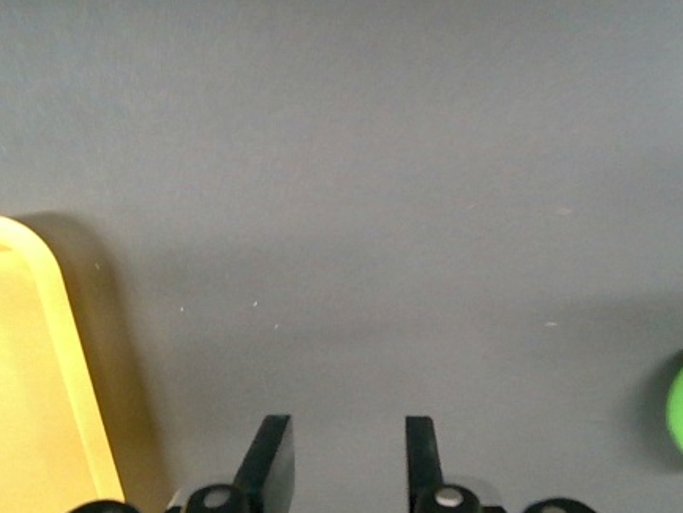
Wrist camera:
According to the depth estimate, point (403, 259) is 12.9 inches from the camera.
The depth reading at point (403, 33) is 11.8 inches.
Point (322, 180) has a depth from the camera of 12.6 inches.
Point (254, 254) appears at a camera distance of 13.1 inches.
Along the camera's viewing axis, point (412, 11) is 11.7 inches out.
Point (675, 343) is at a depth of 12.8 inches.
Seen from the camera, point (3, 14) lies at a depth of 12.4 inches.
